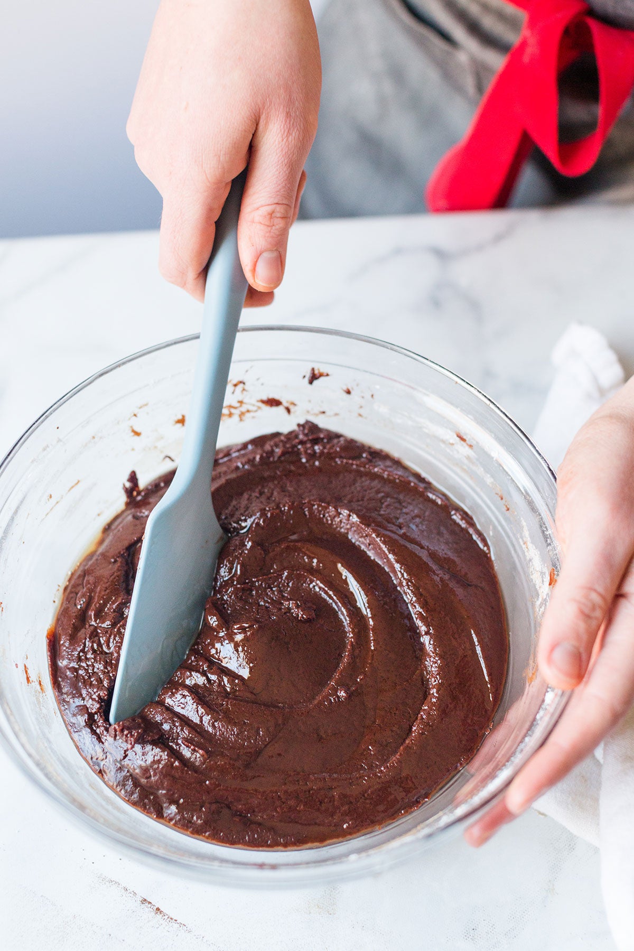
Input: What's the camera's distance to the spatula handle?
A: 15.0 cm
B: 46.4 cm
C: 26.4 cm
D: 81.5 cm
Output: B: 46.4 cm
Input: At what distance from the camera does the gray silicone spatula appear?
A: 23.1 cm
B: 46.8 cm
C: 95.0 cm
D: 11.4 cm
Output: B: 46.8 cm
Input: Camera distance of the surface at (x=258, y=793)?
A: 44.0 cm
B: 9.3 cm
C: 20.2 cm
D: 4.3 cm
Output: A: 44.0 cm
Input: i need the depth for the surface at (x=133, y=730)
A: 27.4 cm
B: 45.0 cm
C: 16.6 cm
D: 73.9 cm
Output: B: 45.0 cm
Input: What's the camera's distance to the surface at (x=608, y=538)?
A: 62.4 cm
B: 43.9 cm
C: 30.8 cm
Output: B: 43.9 cm
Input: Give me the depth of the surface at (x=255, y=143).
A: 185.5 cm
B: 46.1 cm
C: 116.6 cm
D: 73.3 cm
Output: B: 46.1 cm
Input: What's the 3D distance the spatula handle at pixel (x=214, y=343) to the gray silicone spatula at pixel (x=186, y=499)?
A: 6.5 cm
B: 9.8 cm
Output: A: 6.5 cm
